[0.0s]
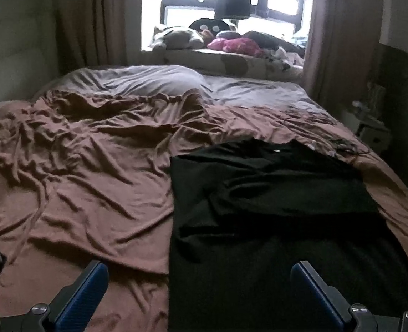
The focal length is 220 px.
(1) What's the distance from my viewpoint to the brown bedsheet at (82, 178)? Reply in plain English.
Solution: Looks like 49.4 centimeters.
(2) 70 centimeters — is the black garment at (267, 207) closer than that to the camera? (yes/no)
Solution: Yes
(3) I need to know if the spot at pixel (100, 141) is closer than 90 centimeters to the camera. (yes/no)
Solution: Yes
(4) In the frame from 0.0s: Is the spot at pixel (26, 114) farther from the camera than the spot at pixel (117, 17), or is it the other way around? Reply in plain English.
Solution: The spot at pixel (117, 17) is more distant.
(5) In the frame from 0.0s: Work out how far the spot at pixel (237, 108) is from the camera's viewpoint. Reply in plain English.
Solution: The spot at pixel (237, 108) sits about 91.3 centimeters away.
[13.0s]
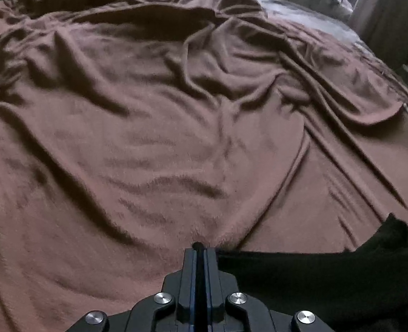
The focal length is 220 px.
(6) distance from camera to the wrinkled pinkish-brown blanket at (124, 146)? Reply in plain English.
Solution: It's 16.1 centimeters away.
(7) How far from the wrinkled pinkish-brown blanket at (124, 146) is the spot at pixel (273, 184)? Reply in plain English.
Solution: Approximately 11.7 centimeters.
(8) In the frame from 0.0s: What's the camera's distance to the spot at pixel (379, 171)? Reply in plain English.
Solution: About 58.1 centimeters.
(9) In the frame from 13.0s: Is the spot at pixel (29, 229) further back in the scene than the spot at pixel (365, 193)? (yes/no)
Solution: No
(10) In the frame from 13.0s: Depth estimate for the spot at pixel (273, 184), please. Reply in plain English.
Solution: Roughly 15.9 centimeters.
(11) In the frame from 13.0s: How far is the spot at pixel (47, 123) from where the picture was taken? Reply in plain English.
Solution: 16.2 centimeters or so.
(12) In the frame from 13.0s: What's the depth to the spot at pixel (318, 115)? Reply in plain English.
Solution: The camera is 23.6 centimeters from the spot at pixel (318, 115).
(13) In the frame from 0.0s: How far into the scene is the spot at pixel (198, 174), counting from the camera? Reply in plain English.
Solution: I'd estimate 52.2 centimeters.
